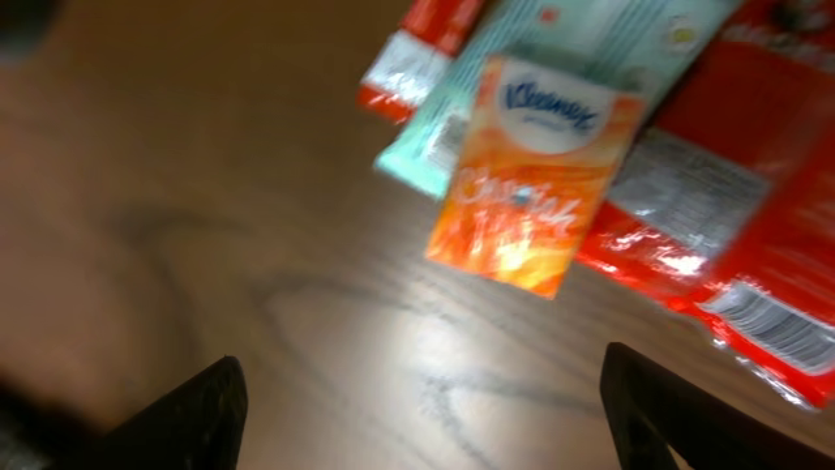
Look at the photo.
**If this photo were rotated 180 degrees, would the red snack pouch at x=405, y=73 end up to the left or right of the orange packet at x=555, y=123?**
Right.

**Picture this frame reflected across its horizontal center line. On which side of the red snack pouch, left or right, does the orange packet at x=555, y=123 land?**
Right.

